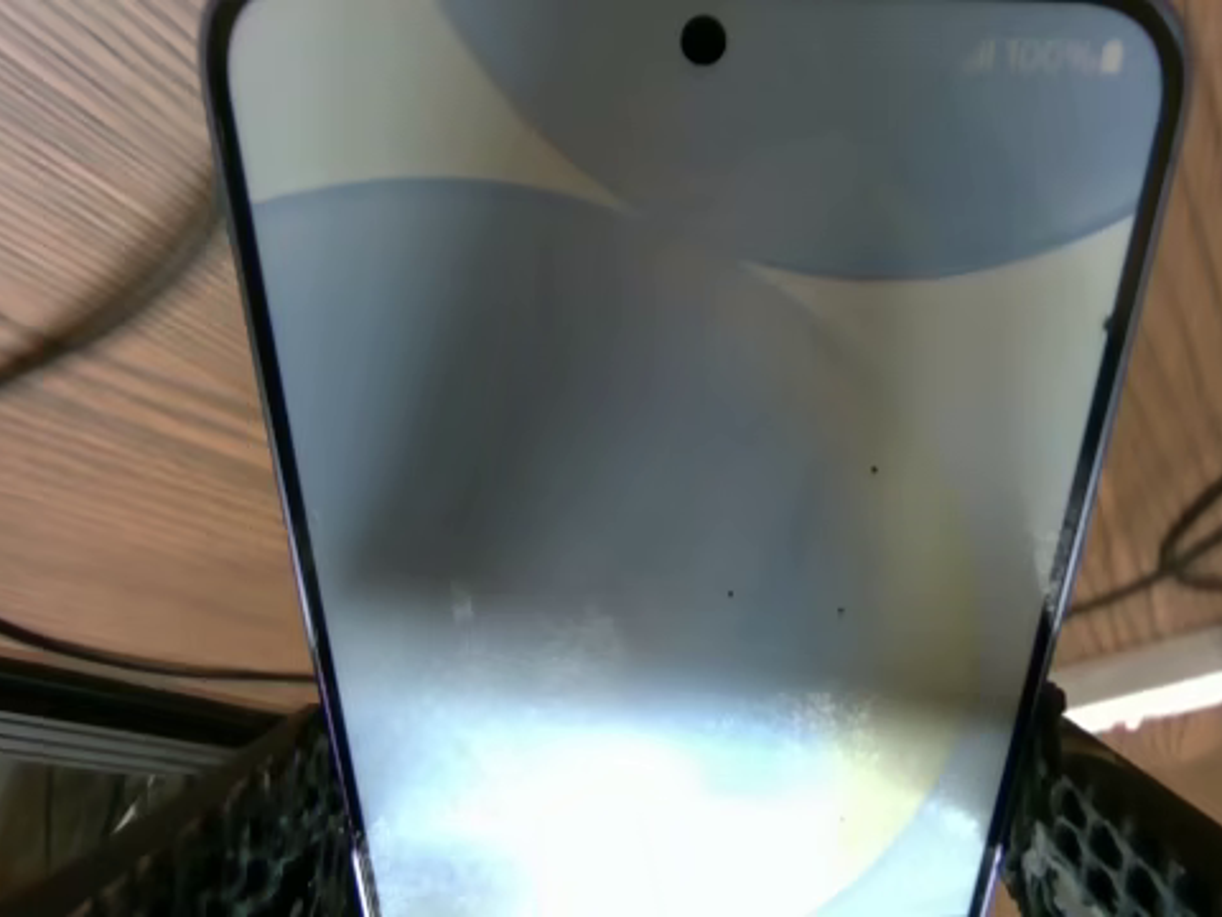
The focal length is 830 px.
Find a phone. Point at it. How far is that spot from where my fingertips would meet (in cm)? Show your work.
Where the fingertips would meet: pixel (688, 752), depth ≈ 9.5 cm
Phone: pixel (691, 258), depth ≈ 6.6 cm
Ahead = object depth − fingertip depth = 6.6 − 9.5 = -2.9 cm
Right of the fingertips ≈ 0.0 cm
Down from the fingertips ≈ -5.0 cm
Straight-line distance = √(ahead² + right² + down²) = √((-2.9)² + 0.0² + (-5.0)²) = 5.8 cm
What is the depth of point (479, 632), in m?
0.080
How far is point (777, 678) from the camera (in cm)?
8.3
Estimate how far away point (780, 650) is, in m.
0.081
